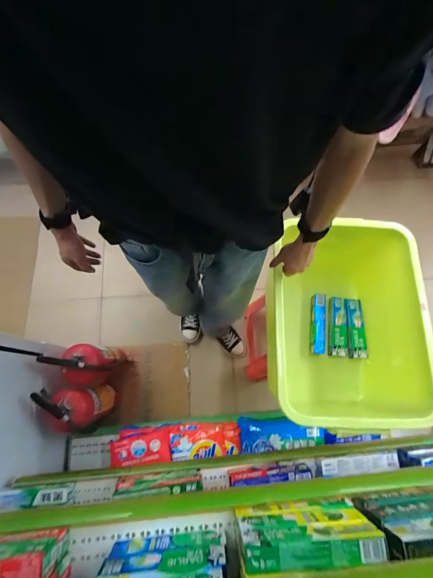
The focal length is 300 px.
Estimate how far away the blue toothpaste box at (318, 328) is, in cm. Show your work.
Endpoints: (319, 293), (318, 354)
True size ≈ 19.3 cm
Apparent size = √((319 − 318)² + (354 − 293)²) = 61 px
Depth = focal length × true size ÷ apparent size = 300 × 19.3 ÷ 61 = 94.9 cm
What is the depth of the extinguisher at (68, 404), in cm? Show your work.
Endpoints: (31, 399), (116, 394)
True size ≈ 28.6 cm
Apparent size = √((116 − 31)² + (399 − 394)²) = 85 px
Depth = focal length × true size ÷ apparent size = 300 × 28.6 ÷ 85 = 100.9 cm
